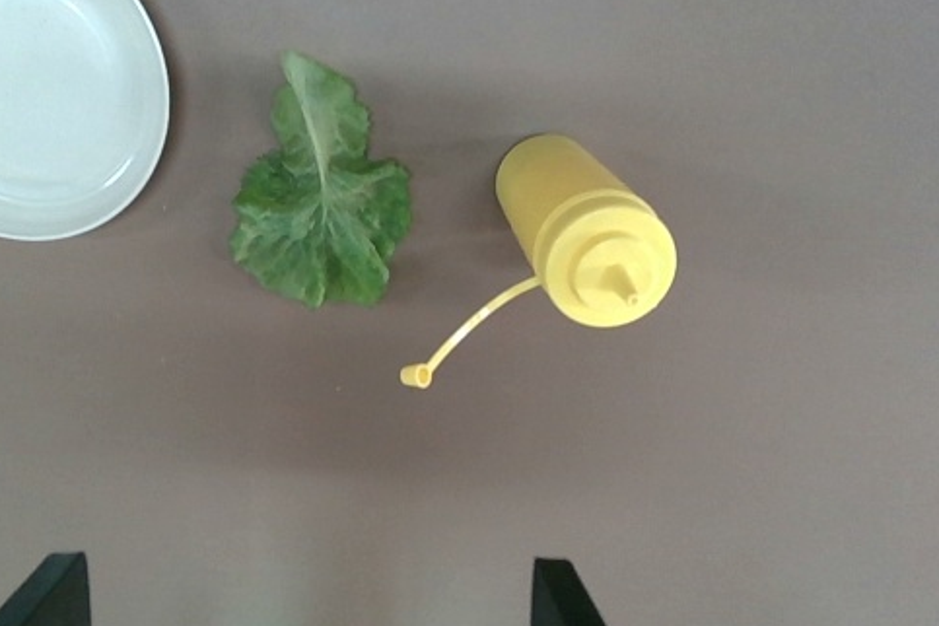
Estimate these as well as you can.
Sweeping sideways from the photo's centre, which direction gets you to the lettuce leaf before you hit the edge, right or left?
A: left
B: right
A: left

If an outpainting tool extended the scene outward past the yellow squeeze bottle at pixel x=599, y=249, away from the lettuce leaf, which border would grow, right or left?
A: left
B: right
B: right

